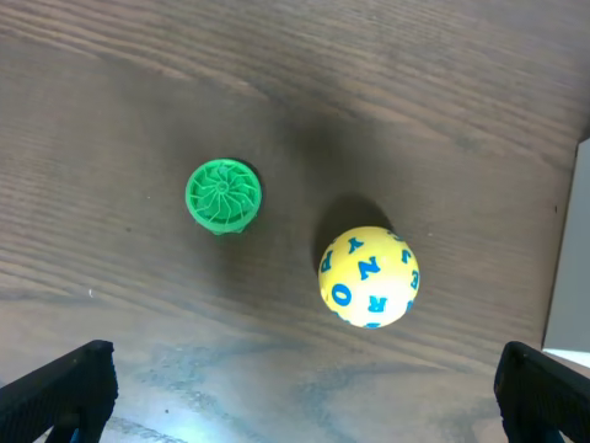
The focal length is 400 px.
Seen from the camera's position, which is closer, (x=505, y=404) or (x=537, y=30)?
(x=505, y=404)

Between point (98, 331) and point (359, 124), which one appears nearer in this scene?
point (98, 331)

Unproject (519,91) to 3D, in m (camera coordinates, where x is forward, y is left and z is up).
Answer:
(0.357, -0.204, 0.118)

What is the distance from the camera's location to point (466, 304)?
305 millimetres

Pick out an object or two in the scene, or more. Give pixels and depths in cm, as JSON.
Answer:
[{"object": "green ridged cap", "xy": [223, 196], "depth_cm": 27.4}]

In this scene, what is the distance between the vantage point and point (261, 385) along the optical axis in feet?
0.900

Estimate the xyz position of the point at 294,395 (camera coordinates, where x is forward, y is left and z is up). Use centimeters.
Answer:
(27.5, 0.0, -12.0)

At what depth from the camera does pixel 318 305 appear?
29.2cm

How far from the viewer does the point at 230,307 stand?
284mm

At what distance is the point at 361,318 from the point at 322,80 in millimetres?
200

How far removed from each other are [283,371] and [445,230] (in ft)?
0.543

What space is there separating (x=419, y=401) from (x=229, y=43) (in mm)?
317

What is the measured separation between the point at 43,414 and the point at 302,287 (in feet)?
0.745

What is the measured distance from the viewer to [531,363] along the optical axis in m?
0.083

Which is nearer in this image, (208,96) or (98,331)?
(98,331)

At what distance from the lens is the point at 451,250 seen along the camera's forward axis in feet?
1.029

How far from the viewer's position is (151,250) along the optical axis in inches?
11.29

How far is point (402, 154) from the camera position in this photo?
1.077 feet
